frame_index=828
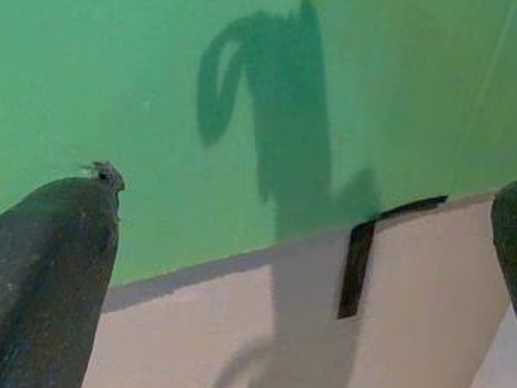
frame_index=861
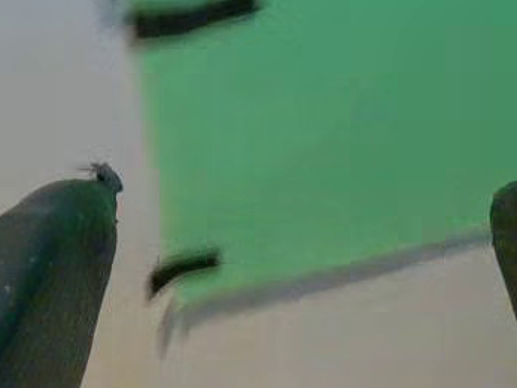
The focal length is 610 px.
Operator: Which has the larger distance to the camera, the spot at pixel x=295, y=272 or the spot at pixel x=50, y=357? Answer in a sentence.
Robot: The spot at pixel x=295, y=272 is the farther one.
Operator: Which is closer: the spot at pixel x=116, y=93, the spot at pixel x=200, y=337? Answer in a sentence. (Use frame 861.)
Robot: The spot at pixel x=116, y=93 is in front.
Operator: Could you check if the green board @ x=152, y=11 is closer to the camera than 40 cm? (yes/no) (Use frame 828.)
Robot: Yes.
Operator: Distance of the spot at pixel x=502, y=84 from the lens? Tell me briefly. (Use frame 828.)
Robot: Estimated at 46.8 cm.
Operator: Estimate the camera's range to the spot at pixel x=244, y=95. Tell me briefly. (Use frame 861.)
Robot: Roughly 31.7 cm from the viewpoint.
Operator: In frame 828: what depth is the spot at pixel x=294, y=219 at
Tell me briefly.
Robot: 43.6 cm, roughly.
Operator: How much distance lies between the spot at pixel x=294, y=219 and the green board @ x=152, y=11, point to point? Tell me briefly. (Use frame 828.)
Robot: Looks like 19.3 cm.
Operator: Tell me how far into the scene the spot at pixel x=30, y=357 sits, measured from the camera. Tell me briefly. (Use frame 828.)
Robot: Estimated at 6.7 cm.
